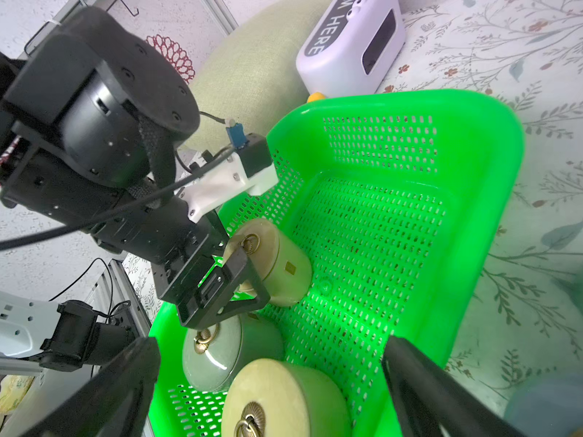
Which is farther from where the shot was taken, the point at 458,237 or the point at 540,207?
the point at 540,207

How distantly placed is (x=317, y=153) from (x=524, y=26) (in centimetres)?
29.4

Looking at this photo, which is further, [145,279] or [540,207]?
[145,279]

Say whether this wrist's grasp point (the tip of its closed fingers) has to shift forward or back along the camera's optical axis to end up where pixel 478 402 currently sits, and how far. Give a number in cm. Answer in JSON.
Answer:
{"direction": "back", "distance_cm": 2.6}

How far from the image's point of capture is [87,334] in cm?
37.4

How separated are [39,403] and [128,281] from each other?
32.0cm

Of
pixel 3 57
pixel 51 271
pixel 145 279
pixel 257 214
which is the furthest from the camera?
pixel 51 271

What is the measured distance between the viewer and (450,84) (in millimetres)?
350

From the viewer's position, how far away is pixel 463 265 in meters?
0.165

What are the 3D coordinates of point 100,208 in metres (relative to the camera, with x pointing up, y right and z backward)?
(0.006, -0.121, -0.144)

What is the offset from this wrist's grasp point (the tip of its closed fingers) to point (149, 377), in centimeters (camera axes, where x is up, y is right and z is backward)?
(-0.4, -4.3, 1.1)

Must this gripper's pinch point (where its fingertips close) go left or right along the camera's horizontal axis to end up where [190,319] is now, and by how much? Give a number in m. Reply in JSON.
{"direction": "left", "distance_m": 0.067}

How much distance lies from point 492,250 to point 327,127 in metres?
0.215

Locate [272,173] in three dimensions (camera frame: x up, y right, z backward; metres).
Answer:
(0.039, -0.019, -0.223)

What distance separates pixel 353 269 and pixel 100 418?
0.267m

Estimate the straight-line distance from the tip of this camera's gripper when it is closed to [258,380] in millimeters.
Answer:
125

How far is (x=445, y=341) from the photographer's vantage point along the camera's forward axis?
15.2 cm

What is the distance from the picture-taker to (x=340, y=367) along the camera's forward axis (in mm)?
257

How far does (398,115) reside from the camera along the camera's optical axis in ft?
0.853

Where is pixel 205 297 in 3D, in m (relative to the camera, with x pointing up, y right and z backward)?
(-0.056, -0.066, -0.182)

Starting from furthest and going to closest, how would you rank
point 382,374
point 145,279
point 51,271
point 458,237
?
point 51,271 → point 145,279 → point 382,374 → point 458,237

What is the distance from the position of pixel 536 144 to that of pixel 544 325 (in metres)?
0.165

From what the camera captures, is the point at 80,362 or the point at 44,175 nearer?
the point at 44,175

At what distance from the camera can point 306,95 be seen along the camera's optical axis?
0.460 m

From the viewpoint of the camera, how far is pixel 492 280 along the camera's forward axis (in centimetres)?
23.2

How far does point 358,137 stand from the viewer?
312mm

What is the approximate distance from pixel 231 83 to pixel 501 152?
420 mm
